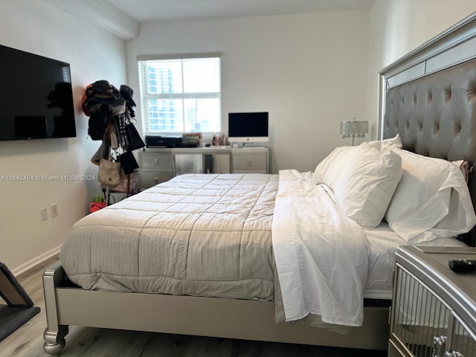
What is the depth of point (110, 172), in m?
3.51
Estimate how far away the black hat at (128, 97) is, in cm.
365.4
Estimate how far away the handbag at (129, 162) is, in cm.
355.9
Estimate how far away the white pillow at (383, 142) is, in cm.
219.9
